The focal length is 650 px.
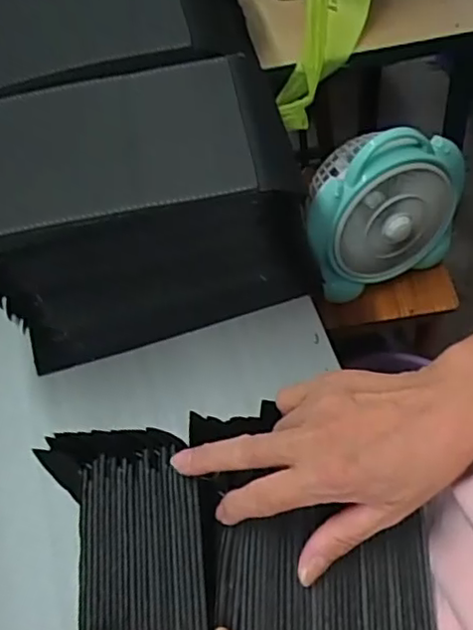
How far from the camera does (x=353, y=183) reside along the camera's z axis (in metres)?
0.836

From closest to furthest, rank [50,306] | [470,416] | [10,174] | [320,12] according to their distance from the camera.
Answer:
[470,416]
[10,174]
[50,306]
[320,12]

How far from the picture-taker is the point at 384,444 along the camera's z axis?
330 millimetres

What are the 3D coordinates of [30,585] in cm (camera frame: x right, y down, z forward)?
(-16.9, 22.1, 52.0)

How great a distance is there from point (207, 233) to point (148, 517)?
24.6 centimetres

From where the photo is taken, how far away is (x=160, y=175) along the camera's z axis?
49.9 cm

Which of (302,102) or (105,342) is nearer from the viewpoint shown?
(105,342)

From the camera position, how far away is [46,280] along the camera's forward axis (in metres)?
0.550

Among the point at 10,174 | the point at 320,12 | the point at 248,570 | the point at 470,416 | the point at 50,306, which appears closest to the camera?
the point at 470,416

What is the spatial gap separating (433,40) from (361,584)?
2.239ft

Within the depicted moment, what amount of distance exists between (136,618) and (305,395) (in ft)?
0.515

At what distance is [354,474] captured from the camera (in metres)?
0.330

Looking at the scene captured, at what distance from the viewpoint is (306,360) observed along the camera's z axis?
1.975 ft

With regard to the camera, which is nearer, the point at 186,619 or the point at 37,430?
the point at 186,619

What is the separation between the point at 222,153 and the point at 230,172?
0.73 inches

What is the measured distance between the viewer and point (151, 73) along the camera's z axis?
0.567 meters

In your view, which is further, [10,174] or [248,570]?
[10,174]

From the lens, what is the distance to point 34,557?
20.95 inches

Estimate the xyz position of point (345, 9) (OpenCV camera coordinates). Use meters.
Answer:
(0.132, -0.368, 0.806)

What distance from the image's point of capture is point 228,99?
1.781ft

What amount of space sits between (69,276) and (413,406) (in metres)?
0.327

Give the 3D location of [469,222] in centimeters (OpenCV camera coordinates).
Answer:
(55.1, -21.9, 153.4)

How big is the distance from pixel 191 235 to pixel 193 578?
27.7cm
